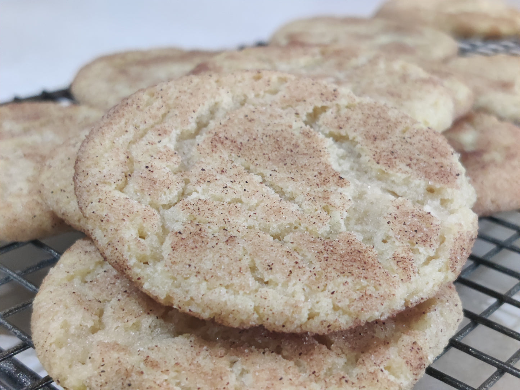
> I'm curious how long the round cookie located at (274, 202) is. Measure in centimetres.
~8.3 centimetres
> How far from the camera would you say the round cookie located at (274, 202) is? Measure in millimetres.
~169 millimetres
